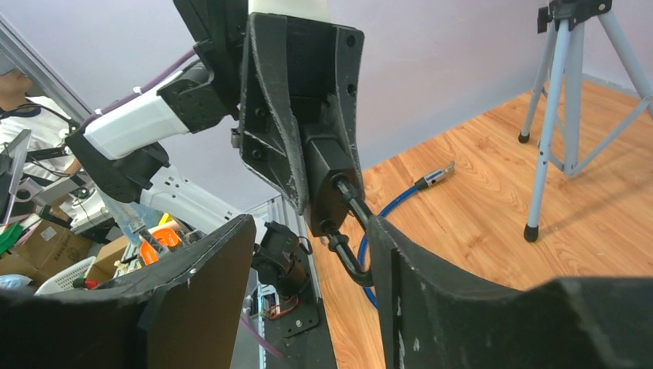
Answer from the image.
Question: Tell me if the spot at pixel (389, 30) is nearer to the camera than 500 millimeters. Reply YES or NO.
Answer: NO

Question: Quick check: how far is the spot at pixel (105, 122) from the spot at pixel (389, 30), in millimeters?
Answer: 565

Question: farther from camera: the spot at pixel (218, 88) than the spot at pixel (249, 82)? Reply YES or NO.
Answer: YES

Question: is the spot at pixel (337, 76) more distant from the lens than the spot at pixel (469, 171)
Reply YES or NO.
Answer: NO

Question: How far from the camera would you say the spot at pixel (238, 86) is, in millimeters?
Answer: 317

